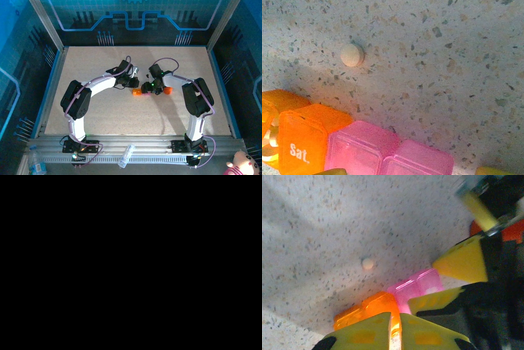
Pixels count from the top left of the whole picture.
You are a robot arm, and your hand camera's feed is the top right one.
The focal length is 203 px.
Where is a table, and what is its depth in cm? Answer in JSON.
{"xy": [474, 53], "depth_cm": 8.4}
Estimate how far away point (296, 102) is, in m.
0.112
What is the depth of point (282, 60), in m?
0.121
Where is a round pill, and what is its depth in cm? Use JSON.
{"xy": [352, 55], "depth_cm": 9.9}
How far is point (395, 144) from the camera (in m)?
0.096
